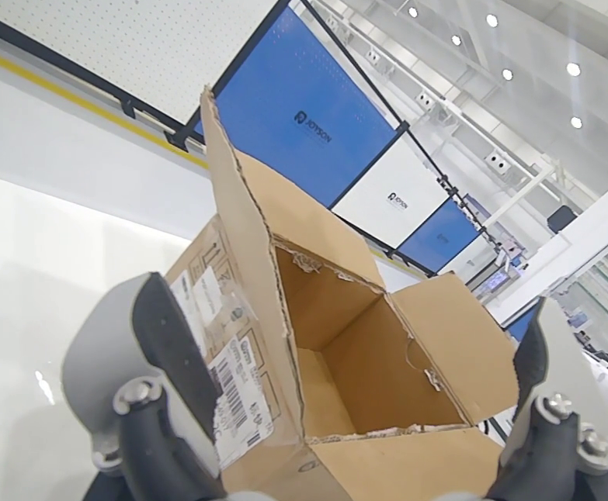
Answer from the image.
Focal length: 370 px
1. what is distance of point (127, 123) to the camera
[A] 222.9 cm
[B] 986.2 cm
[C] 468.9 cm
A
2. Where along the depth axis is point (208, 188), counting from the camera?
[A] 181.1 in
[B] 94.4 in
B
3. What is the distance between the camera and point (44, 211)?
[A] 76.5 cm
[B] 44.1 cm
B
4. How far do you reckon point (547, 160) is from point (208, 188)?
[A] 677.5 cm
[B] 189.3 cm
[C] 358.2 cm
A
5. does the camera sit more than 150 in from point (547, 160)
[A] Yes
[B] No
A
